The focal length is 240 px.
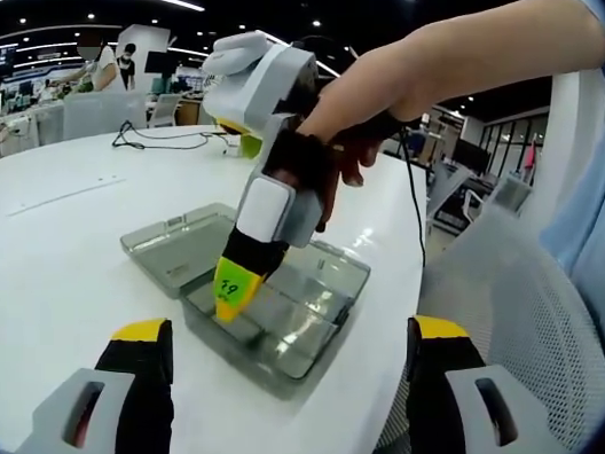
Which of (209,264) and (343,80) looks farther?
(209,264)

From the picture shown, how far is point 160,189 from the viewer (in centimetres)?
39.8

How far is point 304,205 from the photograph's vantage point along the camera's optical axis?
143mm

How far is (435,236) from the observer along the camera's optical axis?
2453 mm

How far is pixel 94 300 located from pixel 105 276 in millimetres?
37

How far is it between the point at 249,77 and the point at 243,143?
53.4cm

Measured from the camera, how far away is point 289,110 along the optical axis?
130 millimetres

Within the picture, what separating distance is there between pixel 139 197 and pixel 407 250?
0.491 m

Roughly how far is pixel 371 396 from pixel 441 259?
0.262m

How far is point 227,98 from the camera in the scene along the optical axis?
13.1cm

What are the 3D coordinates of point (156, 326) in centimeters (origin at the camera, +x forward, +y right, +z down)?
(8.5, -6.3, 4.4)

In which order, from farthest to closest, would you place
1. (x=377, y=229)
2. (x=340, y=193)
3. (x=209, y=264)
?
1. (x=340, y=193)
2. (x=377, y=229)
3. (x=209, y=264)

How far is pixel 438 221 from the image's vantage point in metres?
2.684

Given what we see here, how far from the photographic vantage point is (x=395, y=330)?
239 millimetres

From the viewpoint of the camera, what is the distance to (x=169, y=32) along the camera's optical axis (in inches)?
129.59

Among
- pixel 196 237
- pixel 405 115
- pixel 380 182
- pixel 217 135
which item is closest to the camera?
pixel 405 115

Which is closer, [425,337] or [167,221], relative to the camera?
[425,337]

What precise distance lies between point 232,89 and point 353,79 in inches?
2.98

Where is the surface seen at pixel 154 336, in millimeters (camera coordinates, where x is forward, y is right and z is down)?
(78, -60, 46)

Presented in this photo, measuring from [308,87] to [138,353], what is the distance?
168mm

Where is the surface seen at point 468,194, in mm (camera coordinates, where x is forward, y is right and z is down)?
(2134, 1782, -323)

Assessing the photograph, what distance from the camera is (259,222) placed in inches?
5.14
